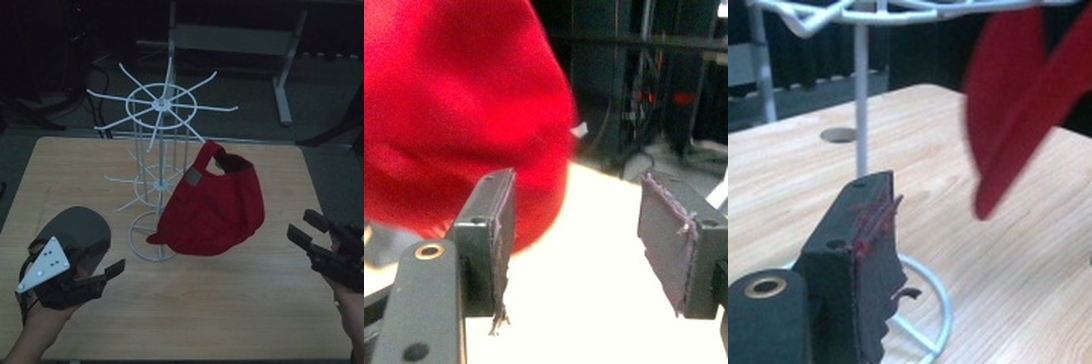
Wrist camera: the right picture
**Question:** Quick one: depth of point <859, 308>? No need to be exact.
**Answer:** roughly 8 centimeters

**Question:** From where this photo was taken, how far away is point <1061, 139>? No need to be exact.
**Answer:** roughly 59 centimeters

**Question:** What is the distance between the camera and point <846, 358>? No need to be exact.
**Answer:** roughly 8 centimeters

